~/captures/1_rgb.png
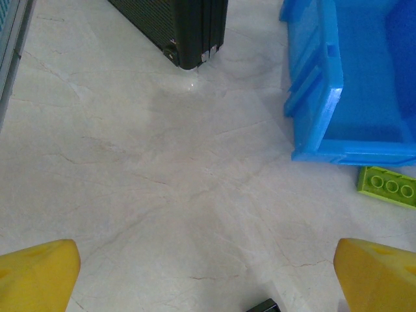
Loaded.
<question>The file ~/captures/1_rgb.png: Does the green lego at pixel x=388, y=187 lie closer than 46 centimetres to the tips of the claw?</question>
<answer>Yep</answer>
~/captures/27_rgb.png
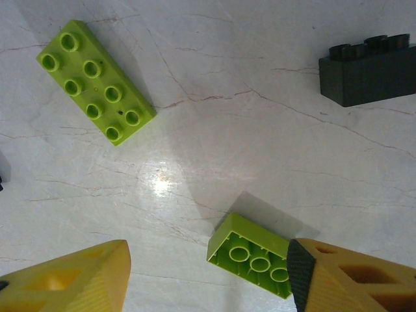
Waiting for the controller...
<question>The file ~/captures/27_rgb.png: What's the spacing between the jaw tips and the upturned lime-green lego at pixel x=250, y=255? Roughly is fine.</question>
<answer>About 8 centimetres</answer>
